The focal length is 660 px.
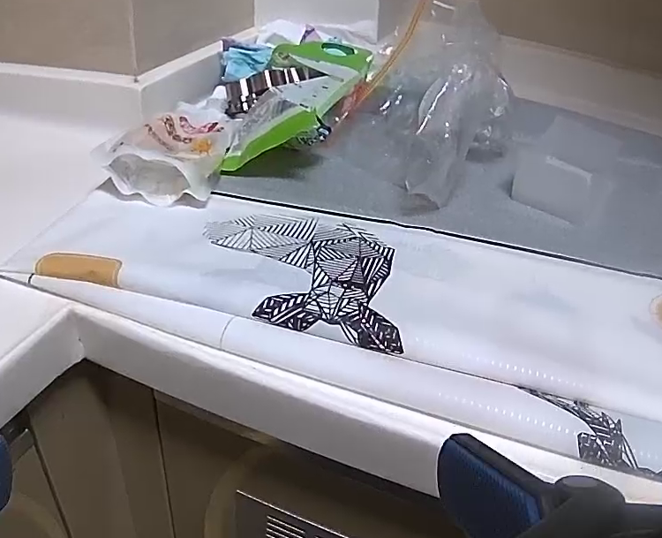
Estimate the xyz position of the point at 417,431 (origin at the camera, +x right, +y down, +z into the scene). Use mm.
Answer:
(43, 78, 311)

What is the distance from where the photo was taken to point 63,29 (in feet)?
1.87

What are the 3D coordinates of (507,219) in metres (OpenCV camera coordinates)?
(0.131, -0.037, 0.480)

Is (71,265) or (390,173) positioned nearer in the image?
(71,265)

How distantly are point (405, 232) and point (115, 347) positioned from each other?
0.21m

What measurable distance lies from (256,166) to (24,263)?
20.8 cm

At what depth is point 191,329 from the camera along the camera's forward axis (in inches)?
14.09

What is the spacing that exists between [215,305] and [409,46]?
334mm

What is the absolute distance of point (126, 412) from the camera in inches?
16.40

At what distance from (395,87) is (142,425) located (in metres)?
0.33

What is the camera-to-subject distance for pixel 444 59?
0.56 meters

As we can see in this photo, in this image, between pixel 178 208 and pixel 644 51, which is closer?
pixel 178 208

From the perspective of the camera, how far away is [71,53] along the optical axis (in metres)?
0.58

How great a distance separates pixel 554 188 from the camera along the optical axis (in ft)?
1.73

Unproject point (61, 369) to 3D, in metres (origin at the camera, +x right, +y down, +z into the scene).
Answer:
(-0.160, 0.060, 0.369)

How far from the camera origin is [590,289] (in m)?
0.41

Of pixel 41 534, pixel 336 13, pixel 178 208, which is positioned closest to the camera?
pixel 41 534

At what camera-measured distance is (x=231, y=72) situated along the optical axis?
622 mm

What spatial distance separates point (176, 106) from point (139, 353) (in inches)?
12.36

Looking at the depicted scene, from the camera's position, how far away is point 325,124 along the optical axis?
1.799 feet

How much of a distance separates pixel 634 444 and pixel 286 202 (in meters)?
0.29

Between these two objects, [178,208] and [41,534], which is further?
[178,208]

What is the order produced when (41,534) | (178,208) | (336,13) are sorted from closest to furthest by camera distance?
(41,534)
(178,208)
(336,13)
